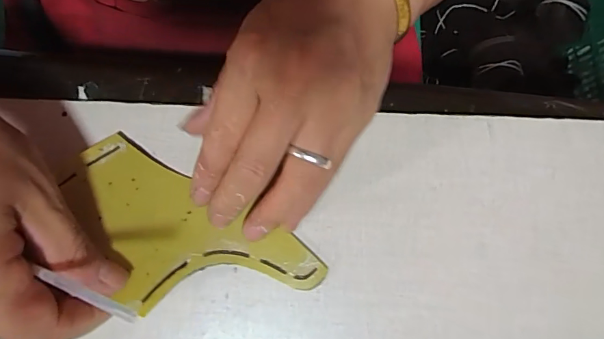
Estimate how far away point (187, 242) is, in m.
0.215
